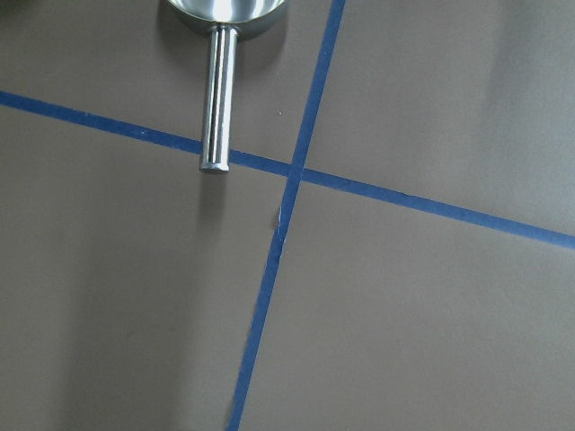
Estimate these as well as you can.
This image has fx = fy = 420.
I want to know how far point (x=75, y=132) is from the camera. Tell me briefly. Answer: Seen from the camera, point (x=75, y=132) lies at a depth of 12.1 inches.
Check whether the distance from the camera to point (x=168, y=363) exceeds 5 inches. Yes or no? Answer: yes
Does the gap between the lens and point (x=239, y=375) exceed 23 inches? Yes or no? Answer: no
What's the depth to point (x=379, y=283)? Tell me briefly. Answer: The range from the camera to point (x=379, y=283) is 12.8 inches.
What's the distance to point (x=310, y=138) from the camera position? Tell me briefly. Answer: The range from the camera to point (x=310, y=138) is 12.6 inches.
